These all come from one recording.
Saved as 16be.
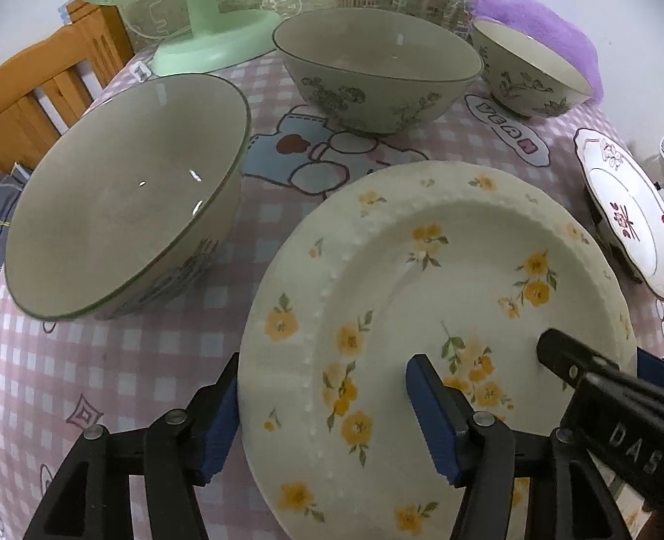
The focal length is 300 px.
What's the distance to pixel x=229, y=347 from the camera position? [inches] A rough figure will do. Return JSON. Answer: {"result_in": 5}
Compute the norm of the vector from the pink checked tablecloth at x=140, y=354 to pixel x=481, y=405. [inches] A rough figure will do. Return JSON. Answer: {"result_in": 7}
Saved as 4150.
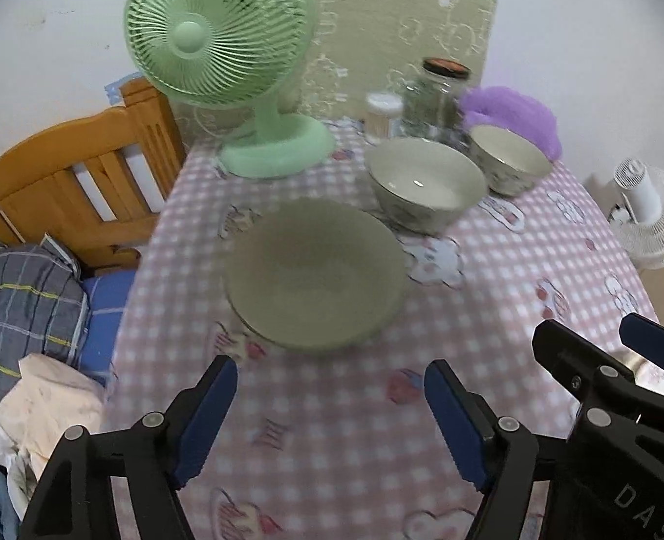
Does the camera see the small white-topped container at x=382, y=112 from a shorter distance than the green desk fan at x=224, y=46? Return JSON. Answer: {"result": false}
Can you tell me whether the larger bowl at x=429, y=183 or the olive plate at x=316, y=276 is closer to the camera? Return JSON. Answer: {"result": "olive plate"}
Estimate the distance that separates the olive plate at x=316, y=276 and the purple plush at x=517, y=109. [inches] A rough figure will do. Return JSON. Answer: {"result_in": 18}
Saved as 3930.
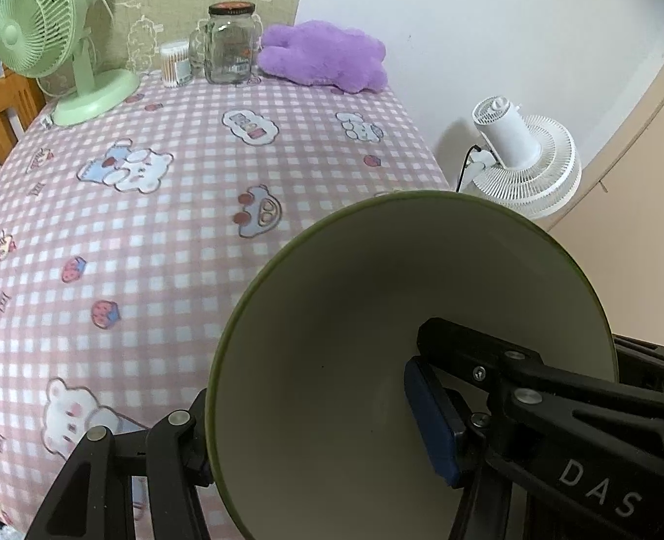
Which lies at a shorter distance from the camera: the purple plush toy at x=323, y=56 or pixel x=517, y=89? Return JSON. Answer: {"result": "purple plush toy at x=323, y=56"}
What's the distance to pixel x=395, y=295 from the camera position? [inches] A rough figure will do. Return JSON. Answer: {"result_in": 4}
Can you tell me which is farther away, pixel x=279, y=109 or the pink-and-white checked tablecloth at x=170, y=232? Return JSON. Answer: {"result": "pixel x=279, y=109"}
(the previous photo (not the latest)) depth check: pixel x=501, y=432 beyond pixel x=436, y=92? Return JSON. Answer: {"result": false}
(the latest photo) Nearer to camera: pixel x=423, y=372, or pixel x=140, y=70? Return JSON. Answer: {"result": "pixel x=423, y=372"}
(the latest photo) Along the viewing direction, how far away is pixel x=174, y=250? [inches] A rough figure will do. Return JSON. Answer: {"result_in": 10}
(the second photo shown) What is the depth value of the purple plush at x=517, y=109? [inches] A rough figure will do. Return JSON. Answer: {"result_in": 15}
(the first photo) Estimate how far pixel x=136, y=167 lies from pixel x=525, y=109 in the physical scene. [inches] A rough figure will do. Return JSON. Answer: {"result_in": 12}
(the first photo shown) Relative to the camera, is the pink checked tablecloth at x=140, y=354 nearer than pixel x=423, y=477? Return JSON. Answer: {"result": false}
